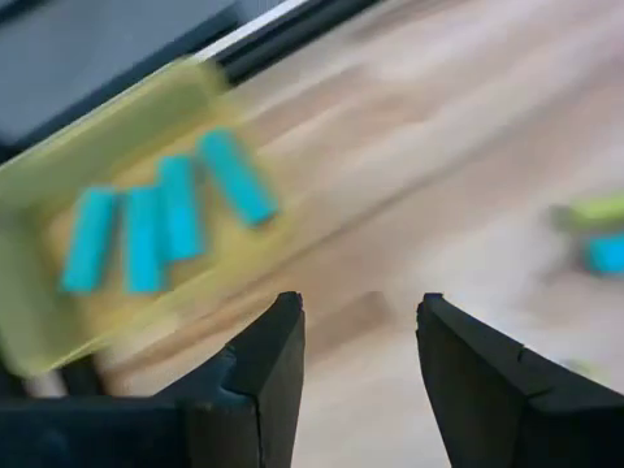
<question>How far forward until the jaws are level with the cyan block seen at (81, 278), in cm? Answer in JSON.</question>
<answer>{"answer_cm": 17.1}</answer>
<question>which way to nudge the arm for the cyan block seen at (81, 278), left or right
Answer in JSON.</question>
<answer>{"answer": "left"}</answer>
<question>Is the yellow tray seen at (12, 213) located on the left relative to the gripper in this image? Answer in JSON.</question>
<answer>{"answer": true}</answer>
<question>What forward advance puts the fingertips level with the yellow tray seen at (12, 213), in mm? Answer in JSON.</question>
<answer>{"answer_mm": 183}</answer>
